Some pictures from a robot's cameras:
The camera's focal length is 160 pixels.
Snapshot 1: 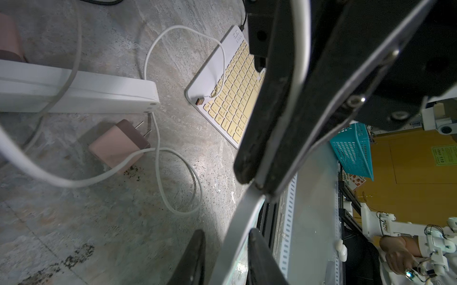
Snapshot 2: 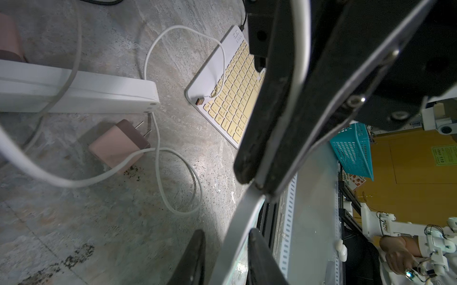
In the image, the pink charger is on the left.
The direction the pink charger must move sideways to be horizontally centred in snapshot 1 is right.
